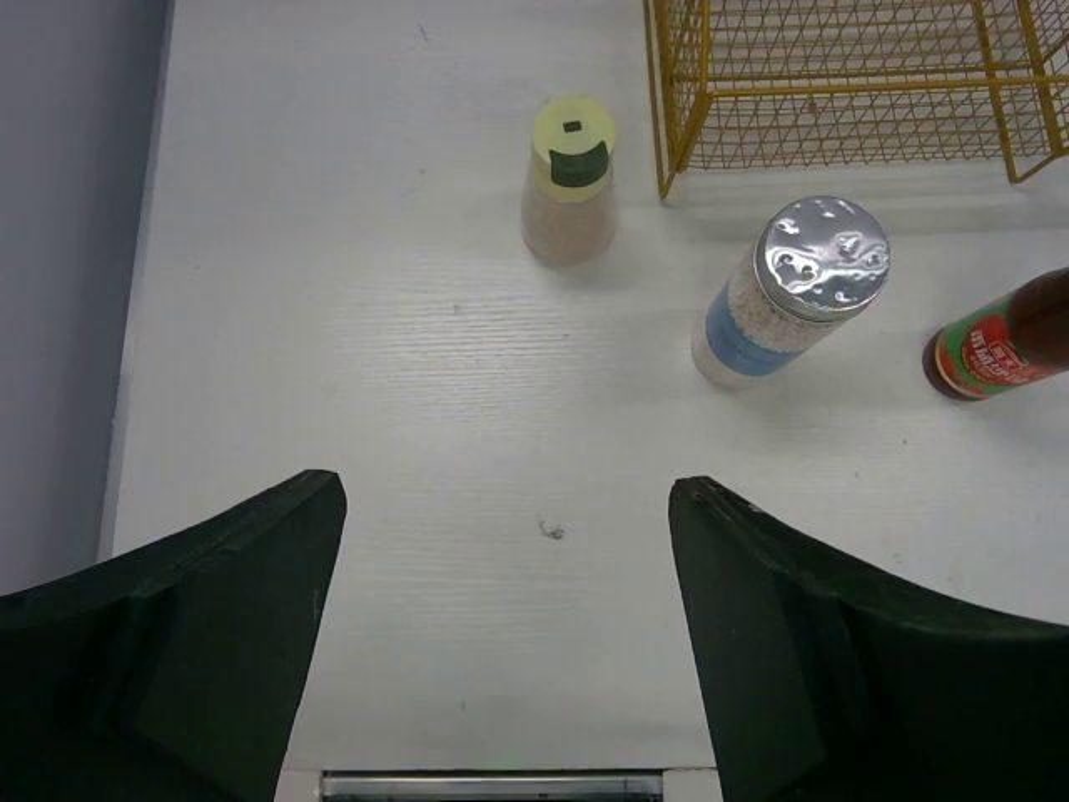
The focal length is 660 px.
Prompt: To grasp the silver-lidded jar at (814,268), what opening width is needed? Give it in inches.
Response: 2.0

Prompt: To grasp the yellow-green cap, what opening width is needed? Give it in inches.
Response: 1.7

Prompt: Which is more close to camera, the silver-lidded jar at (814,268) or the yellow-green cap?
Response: silver-lidded jar

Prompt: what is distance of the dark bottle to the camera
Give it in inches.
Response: 13.7

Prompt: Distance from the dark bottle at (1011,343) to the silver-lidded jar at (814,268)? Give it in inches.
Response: 6.0

